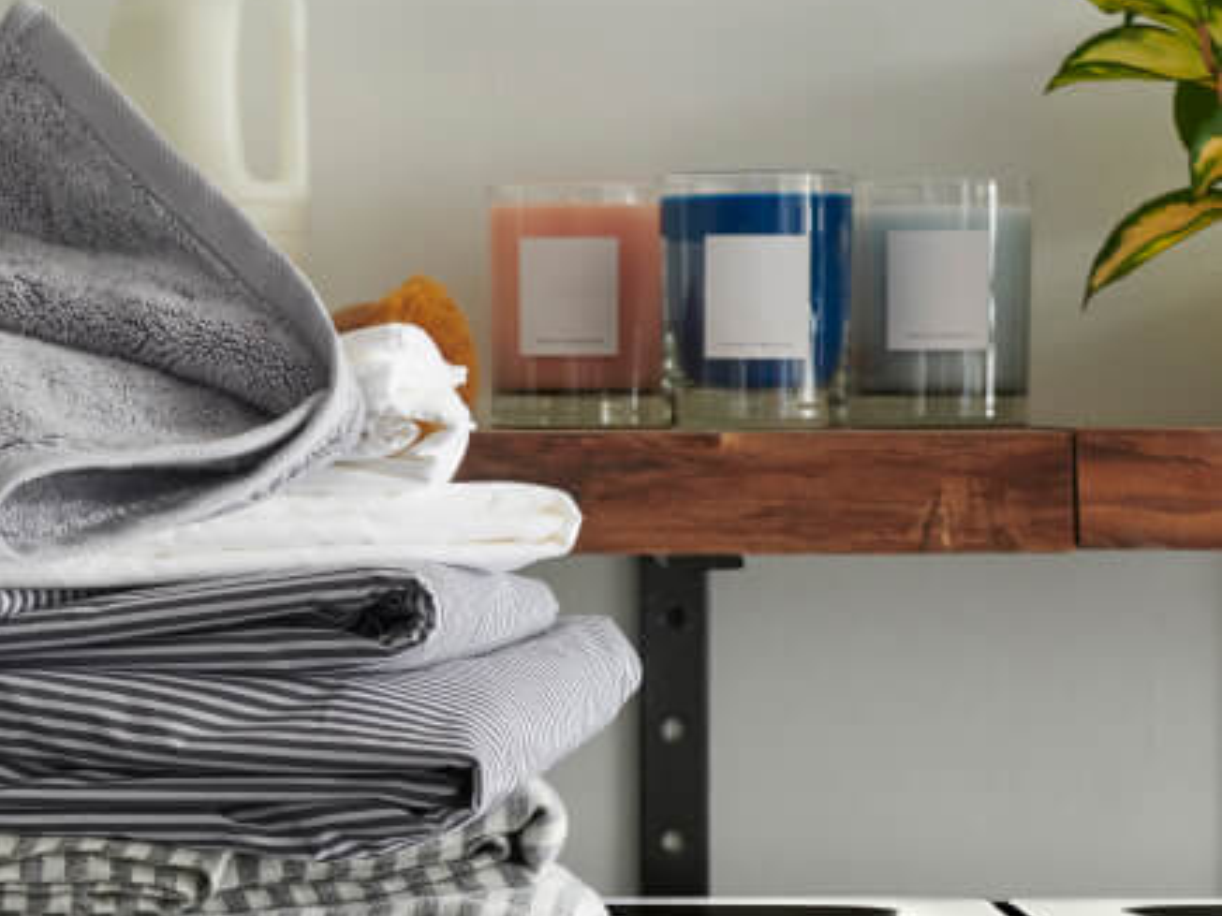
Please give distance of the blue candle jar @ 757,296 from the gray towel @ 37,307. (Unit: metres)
Roughly 0.37 m.

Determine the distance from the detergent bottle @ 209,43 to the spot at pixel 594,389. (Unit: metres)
Roughly 0.21 m.

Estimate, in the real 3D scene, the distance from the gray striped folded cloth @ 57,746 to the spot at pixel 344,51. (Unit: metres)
Roughly 0.58 m.

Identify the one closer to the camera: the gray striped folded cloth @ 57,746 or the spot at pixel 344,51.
The gray striped folded cloth @ 57,746.

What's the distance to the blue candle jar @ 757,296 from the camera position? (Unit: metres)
Roughly 1.44 m.

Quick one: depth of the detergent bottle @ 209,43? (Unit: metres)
Roughly 1.48 m.

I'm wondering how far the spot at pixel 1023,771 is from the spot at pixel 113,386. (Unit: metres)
Roughly 0.64 m.

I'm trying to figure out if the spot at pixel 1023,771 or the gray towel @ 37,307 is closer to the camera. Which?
The gray towel @ 37,307.

